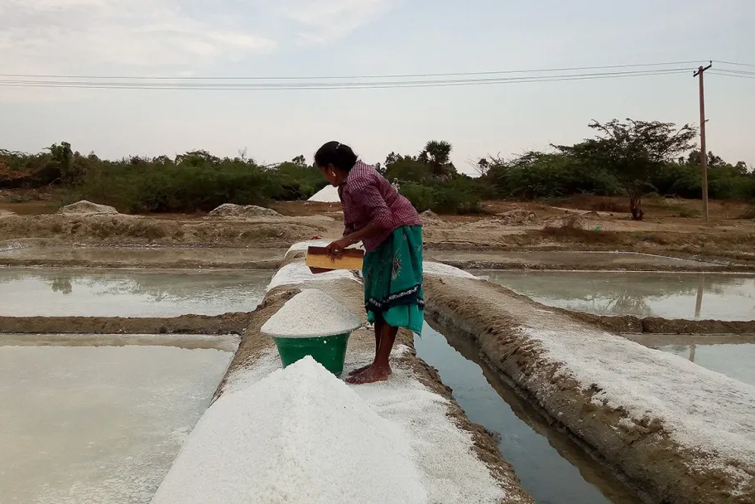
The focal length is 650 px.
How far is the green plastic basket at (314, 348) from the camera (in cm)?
278.7
